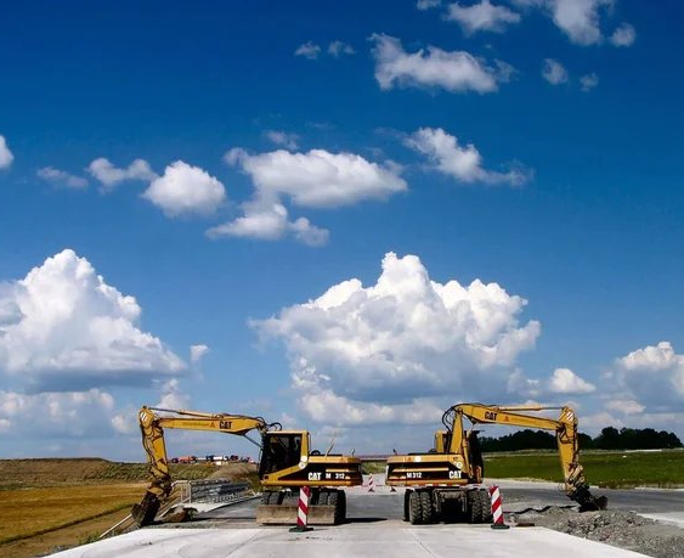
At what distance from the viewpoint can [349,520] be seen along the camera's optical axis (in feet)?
92.0

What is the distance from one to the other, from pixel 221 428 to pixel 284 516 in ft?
15.1

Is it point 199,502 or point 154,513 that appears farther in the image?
point 199,502

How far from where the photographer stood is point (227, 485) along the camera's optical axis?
43762 mm

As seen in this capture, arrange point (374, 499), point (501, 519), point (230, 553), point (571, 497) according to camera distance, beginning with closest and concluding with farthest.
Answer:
point (230, 553) → point (501, 519) → point (571, 497) → point (374, 499)

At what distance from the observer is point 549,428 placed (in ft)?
99.1

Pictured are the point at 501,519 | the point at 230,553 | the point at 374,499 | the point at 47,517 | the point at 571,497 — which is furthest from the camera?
the point at 374,499

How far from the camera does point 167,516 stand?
3040 cm

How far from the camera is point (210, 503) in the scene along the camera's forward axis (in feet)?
129

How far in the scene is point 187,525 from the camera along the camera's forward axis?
26.5 m

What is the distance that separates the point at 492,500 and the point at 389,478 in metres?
3.75

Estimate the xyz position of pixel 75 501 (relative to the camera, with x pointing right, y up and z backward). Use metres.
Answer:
(-16.32, -13.65, -50.36)

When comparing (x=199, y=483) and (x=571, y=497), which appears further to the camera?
(x=199, y=483)

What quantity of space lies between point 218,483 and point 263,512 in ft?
64.4

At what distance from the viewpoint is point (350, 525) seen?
25.7 meters

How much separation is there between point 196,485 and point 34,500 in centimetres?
2001

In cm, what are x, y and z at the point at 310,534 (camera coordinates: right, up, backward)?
(-89, -717, -2300)

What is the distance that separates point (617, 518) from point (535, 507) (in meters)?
9.77

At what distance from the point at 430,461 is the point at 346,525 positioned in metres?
3.44

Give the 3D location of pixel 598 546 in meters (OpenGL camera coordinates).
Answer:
(5.84, -6.09, -18.59)

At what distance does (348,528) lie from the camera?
24.8 meters

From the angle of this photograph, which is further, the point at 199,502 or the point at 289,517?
the point at 199,502

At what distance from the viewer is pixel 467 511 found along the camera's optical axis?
2602 centimetres
